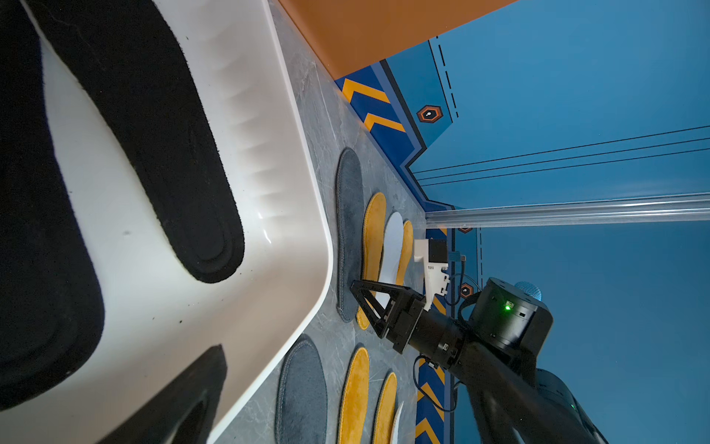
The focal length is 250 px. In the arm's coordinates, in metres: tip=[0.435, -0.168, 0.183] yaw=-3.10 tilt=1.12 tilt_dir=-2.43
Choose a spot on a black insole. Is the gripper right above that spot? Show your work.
Black insole: at (112, 39)
Spot straight below the gripper: (156, 310)
Offset right in the picture ~ -0.042 m
Offset up in the picture ~ 0.165 m
Picture right, in the arm's axes = (cos(yaw), sin(yaw)) = (cos(-3.10), sin(-3.10)) = (-0.999, -0.042)
Picture up, in the arm's axes = (-sin(yaw), cos(yaw)) = (0.042, -0.999)
Move = offset right * picture right + offset up * picture up = -0.042 * (-0.999, -0.042) + 0.165 * (0.042, -0.999) = (0.049, -0.163) m
New position = tip + move = (0.435, -0.168) + (0.049, -0.163) = (0.484, -0.331) m
Distance to move = sqrt(0.049**2 + (-0.163)**2) = 0.170 m
Lined up (within 0.02 m)? 0.170 >= 0.02, so no
